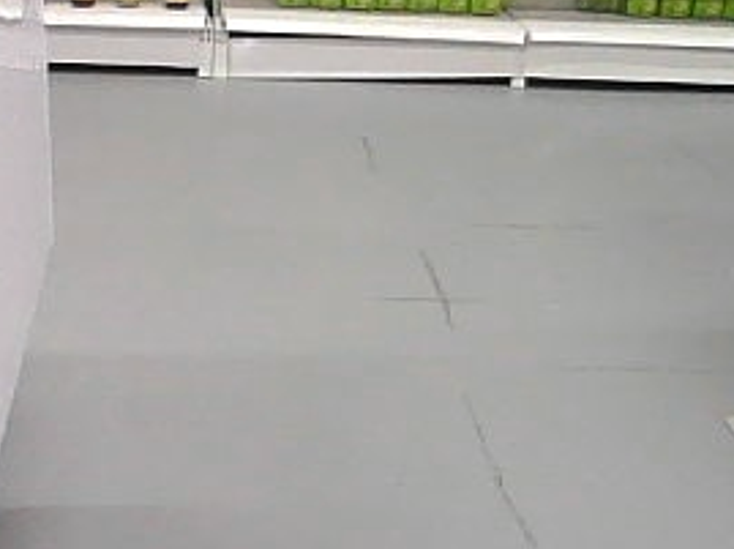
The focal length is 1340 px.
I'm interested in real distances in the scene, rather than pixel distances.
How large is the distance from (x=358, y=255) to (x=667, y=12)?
1978mm

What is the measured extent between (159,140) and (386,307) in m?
1.072

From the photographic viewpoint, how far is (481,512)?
1.882 metres

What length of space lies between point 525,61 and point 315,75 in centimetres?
62.8

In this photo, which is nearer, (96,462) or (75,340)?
(96,462)

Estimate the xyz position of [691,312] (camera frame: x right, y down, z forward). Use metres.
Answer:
(0.622, 0.074, 2.578)

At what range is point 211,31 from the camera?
388.1 centimetres

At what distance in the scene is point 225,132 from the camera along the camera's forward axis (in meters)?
3.454

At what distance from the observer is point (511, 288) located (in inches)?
103.75

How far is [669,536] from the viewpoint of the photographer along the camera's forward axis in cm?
185.3

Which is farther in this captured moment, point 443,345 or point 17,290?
point 443,345

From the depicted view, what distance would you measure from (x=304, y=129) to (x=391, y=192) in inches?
19.02

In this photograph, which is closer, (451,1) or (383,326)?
(383,326)

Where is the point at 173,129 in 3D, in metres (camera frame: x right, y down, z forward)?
(-0.490, -0.365, 3.423)

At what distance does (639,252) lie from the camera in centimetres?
285.8

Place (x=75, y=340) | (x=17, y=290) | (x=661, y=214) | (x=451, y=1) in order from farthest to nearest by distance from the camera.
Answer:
1. (x=451, y=1)
2. (x=661, y=214)
3. (x=75, y=340)
4. (x=17, y=290)

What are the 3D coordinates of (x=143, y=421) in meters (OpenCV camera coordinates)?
(-0.342, 0.226, 2.053)

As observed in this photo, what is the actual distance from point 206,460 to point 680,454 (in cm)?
72.8

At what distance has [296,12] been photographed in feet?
13.202

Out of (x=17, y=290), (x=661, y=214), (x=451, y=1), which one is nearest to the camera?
(x=17, y=290)

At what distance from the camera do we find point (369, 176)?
10.513ft

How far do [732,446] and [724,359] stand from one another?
1.084 ft

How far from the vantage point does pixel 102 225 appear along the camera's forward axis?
2.788 meters
